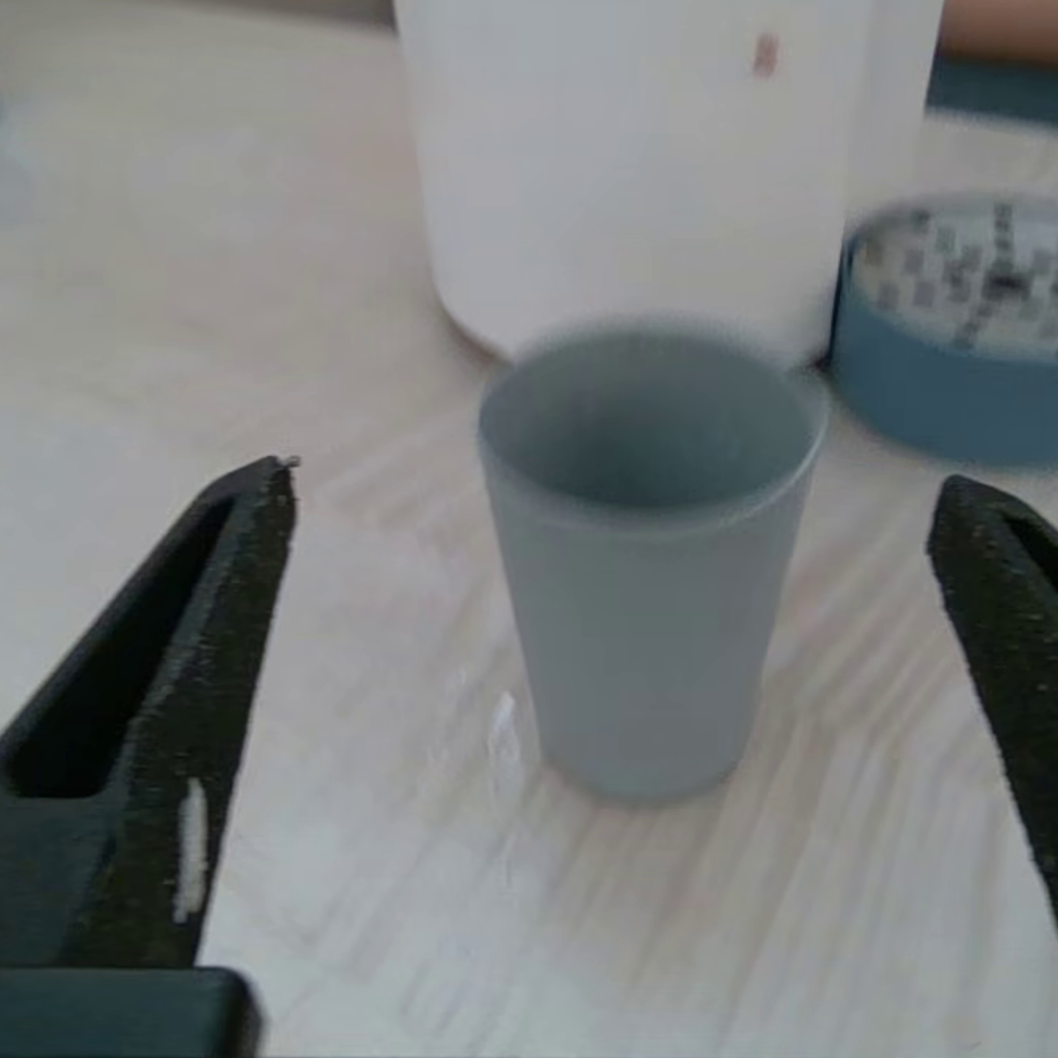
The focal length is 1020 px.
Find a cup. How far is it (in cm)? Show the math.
Pixel: (646, 428)
Endpoints: (565, 773), (677, 321)
Size in pixels = √((677 - 565)² + (773 - 321)²) = 466 px
Actual size ≈ 13.4 cm
Depth = focal length · actual size / size in pixels = 1020 · 13.4 / 466 = 29.3 cm
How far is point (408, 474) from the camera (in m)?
0.432
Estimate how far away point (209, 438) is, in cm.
47.0
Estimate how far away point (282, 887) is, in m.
0.286
